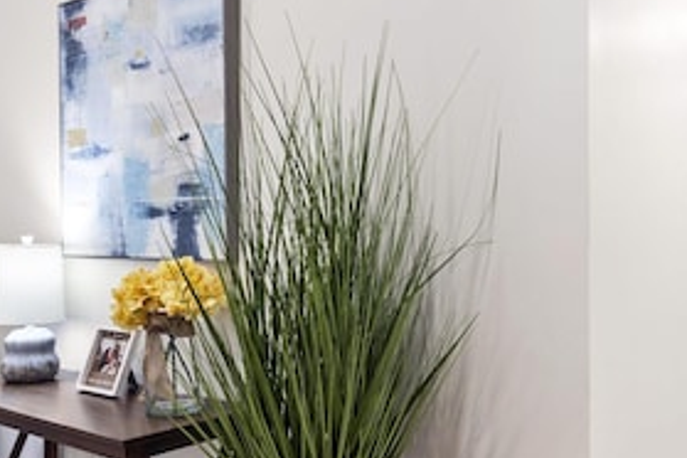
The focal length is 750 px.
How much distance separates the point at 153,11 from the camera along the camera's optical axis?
2313mm

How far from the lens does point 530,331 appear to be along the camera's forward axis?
1483 millimetres

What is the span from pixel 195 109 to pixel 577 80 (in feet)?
3.76

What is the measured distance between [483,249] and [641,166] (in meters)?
0.43

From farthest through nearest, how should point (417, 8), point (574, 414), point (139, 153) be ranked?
point (139, 153), point (417, 8), point (574, 414)

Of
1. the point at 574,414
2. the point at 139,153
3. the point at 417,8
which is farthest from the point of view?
the point at 139,153

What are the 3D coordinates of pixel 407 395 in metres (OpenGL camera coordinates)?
(0.15, -0.37, -1.65)

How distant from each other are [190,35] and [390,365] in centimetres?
122

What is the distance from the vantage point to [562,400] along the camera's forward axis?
1438 millimetres

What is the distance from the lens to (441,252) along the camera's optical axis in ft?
5.31

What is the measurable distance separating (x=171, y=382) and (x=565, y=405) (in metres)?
0.99

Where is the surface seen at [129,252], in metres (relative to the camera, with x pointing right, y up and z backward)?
(-0.65, -0.08, -2.42)

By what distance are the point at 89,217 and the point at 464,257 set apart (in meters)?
1.46

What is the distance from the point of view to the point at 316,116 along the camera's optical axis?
5.79ft

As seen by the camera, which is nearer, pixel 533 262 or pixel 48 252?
pixel 533 262

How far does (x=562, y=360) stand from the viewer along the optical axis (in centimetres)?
144

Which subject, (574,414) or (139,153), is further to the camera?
(139,153)

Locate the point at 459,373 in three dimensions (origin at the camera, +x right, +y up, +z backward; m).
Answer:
(0.26, -0.31, -1.60)

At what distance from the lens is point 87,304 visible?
2.61 m

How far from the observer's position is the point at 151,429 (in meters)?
1.80

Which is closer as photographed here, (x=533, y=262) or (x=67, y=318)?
(x=533, y=262)

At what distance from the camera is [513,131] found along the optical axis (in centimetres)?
151

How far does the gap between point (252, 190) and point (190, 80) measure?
428mm
